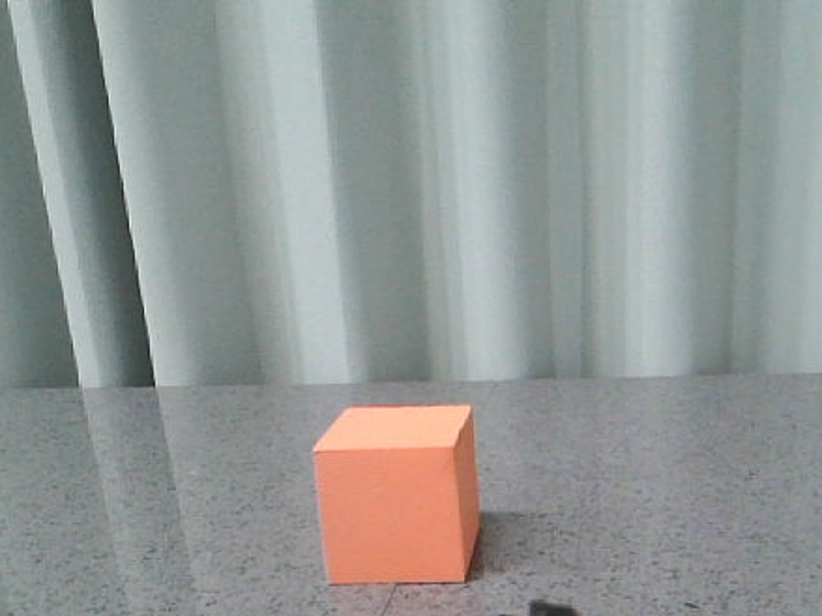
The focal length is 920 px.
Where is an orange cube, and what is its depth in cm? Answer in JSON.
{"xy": [397, 482], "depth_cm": 38.3}
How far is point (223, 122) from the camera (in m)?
0.71
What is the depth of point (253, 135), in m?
0.70
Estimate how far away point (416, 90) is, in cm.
68.7
